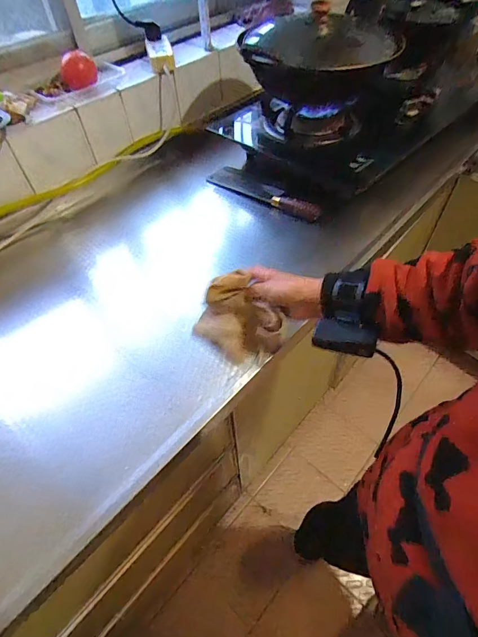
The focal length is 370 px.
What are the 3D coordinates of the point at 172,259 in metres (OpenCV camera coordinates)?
(-0.222, -0.195, 1.214)

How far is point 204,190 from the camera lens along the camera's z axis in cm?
106.6

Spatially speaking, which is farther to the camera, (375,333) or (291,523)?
(291,523)

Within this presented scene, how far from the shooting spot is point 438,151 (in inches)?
33.18

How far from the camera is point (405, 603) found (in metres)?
0.263

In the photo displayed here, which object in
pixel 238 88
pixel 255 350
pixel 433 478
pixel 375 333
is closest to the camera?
pixel 433 478

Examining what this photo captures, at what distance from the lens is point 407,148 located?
78.7 centimetres

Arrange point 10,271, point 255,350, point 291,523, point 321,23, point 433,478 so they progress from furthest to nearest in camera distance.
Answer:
point 291,523, point 10,271, point 321,23, point 255,350, point 433,478

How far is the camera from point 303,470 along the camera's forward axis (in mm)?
1140

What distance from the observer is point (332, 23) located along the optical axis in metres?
0.651

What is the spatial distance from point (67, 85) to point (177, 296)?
0.669m

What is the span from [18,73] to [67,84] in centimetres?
9.6

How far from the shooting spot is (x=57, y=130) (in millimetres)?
725

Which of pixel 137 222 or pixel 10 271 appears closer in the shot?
pixel 10 271

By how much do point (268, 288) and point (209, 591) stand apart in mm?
933

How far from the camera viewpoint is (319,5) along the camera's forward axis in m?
0.619

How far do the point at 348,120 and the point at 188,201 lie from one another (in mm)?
528

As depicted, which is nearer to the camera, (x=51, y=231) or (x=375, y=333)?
(x=375, y=333)

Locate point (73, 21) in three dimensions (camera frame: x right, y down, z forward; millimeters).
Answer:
(-348, -625, 770)

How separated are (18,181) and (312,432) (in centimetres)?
103.4

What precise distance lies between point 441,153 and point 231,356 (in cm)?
72.0

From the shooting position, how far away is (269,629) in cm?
96.6

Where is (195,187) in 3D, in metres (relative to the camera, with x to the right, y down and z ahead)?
(-0.126, -0.376, 1.056)
